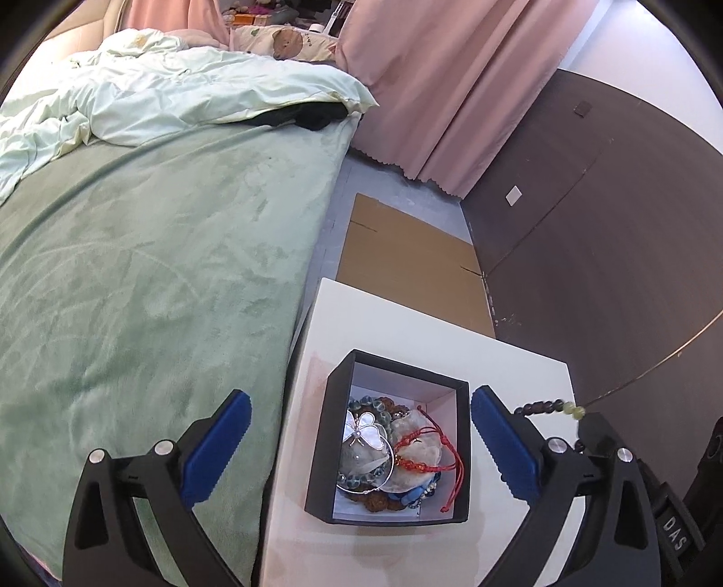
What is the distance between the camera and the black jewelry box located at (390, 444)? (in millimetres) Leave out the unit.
188
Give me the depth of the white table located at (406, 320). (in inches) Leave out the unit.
12.1
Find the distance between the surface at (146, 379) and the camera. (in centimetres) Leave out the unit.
16.8
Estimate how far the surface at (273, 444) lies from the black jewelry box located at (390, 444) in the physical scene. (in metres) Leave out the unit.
0.092
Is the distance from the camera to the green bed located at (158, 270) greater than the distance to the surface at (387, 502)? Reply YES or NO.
YES
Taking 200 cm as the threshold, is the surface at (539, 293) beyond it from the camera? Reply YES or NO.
NO
